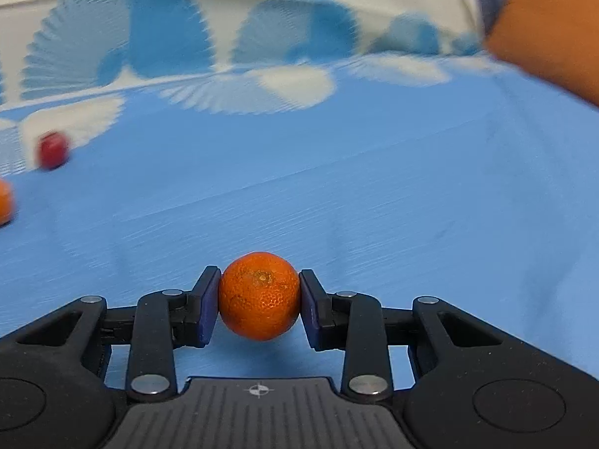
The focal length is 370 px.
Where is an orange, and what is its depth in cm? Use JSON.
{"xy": [258, 286], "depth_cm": 12.4}
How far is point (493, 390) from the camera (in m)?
0.05
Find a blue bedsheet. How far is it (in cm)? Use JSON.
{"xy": [462, 181], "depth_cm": 30.2}
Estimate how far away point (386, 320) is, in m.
0.09
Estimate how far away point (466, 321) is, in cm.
7.6
